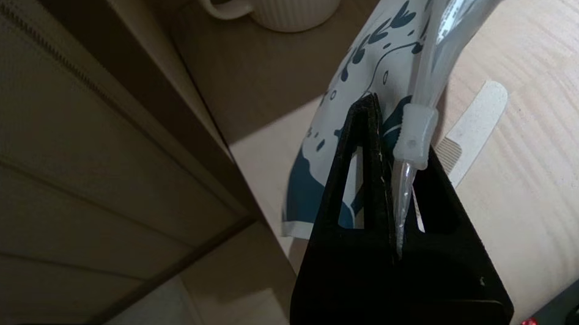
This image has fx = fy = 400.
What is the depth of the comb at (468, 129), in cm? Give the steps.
Actual size ≈ 2.5 cm
Opposite edges: (457, 122), (486, 141)
Size in pixels = √((486 − 457)² + (141 − 122)²) = 35 px
Distance from the camera = focal length × actual size / size in pixels = 400 × 2.5 / 35 = 28.6 cm
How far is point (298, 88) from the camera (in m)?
0.320
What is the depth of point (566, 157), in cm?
29.1
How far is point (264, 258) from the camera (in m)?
1.002
